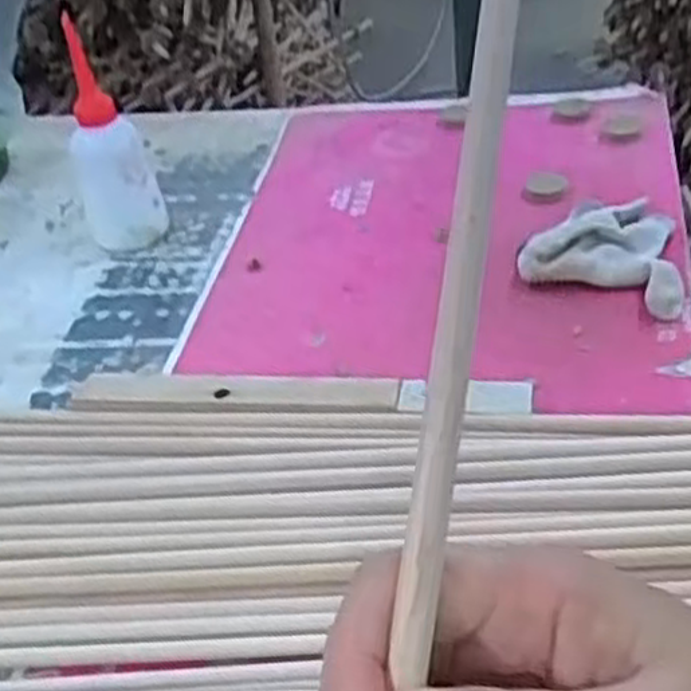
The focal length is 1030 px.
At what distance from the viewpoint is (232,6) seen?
1467mm

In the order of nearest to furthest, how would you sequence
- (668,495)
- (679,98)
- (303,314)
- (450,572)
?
(450,572) < (668,495) < (303,314) < (679,98)

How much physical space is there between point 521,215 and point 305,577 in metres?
0.384

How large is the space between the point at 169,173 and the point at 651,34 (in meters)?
0.990

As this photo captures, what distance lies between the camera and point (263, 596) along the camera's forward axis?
51.6cm

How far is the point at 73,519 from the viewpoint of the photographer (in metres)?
0.570

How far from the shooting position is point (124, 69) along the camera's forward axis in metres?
1.474

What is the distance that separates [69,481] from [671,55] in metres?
1.384

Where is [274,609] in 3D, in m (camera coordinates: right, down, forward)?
(-0.036, 0.132, 0.510)

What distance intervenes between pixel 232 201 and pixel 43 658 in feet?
1.528

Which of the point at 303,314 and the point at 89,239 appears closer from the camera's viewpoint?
the point at 303,314

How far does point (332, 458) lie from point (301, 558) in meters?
0.069

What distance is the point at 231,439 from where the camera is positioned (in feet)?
1.995

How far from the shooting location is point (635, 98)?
913mm

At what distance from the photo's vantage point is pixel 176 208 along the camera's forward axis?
2.900 ft

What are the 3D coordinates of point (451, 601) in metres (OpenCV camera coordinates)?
(0.026, 0.062, 0.245)

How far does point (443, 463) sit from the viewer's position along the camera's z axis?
246 millimetres

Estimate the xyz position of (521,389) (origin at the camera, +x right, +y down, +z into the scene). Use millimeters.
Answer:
(106, 27, 618)

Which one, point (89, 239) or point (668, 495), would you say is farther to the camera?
point (89, 239)

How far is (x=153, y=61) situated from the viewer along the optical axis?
1.470 meters

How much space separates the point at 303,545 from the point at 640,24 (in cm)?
132.1

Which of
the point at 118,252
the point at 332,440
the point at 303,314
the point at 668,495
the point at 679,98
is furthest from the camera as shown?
the point at 679,98

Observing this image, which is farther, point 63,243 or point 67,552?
point 63,243
